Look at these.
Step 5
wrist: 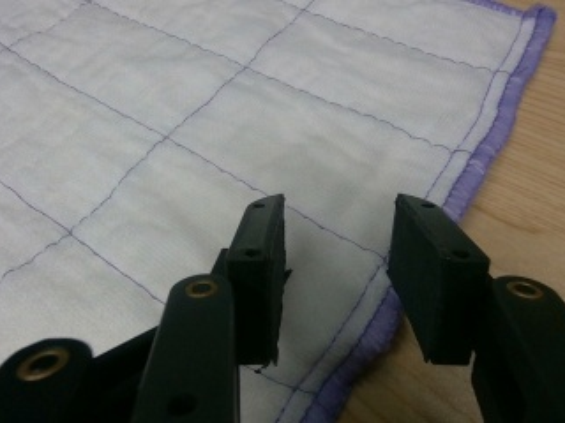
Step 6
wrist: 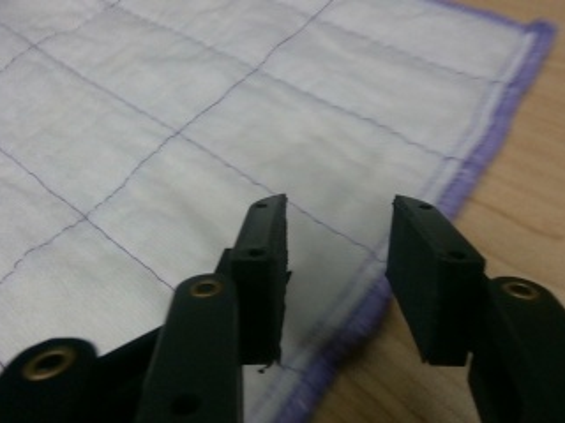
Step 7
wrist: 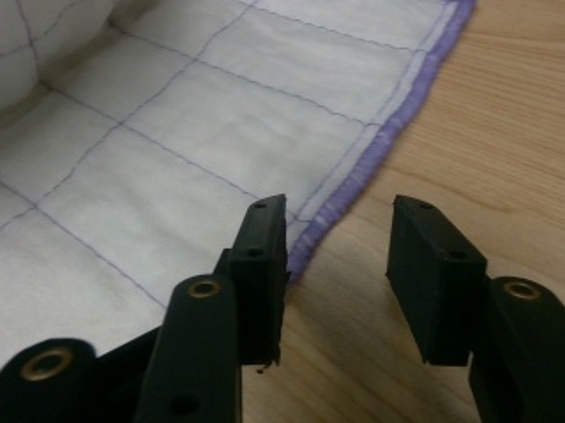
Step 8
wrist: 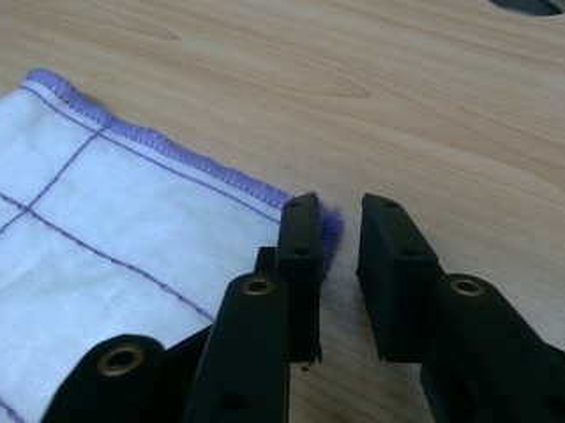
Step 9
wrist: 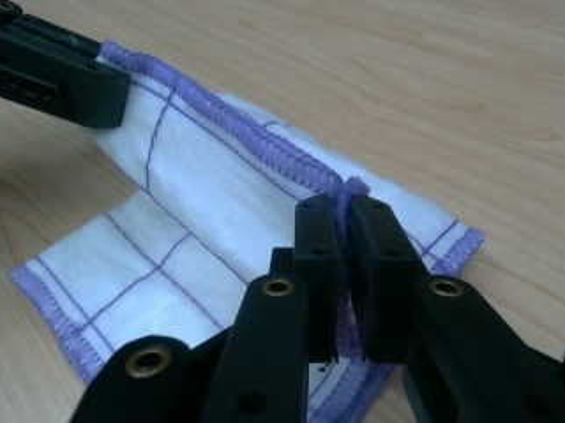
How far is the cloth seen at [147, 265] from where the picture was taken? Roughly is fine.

Looking through the camera, the cloth seen at [147, 265] is about 17 cm away.

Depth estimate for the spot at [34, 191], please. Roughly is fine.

The picture puts the spot at [34, 191] at a depth of 22 cm.

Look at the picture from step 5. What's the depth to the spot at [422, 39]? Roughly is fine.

Looking through the camera, the spot at [422, 39] is about 16 cm away.

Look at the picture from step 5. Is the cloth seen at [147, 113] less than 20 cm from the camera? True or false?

True.

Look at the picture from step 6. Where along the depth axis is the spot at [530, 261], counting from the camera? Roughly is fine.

Relative to the camera, the spot at [530, 261] sits at a depth of 11 cm.

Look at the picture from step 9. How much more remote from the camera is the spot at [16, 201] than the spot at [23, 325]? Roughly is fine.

From the viewpoint, the spot at [16, 201] is farther than the spot at [23, 325] by approximately 5 cm.

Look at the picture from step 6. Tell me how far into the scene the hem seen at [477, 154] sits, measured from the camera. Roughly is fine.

From the lens, the hem seen at [477, 154] is about 13 cm away.

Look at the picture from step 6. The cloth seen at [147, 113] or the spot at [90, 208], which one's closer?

Of the spot at [90, 208] and the cloth seen at [147, 113], nearest the camera position is the spot at [90, 208].

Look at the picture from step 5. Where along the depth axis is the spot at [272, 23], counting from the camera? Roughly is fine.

The spot at [272, 23] has a depth from the camera of 17 cm.

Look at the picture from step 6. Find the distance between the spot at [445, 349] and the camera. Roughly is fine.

The spot at [445, 349] has a depth from the camera of 7 cm.

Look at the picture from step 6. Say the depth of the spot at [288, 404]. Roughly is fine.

The distance between the lens and the spot at [288, 404] is 10 cm.

